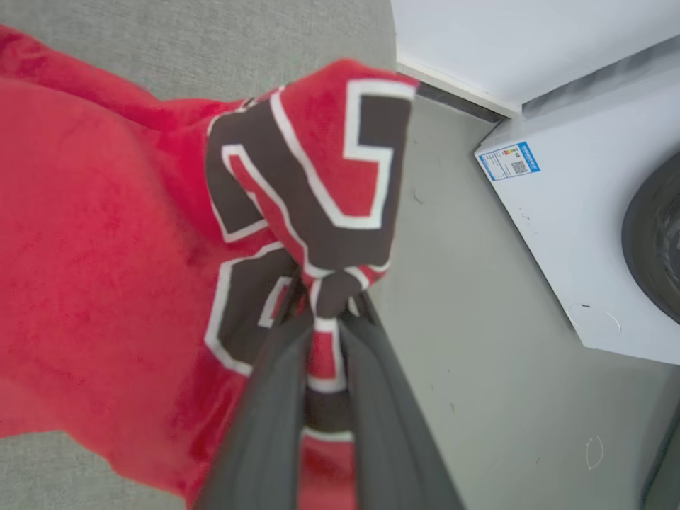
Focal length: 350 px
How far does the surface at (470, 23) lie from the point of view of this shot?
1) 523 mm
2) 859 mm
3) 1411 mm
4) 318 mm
1
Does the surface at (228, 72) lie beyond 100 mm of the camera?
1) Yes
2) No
1
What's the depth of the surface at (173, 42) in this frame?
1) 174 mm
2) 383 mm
1
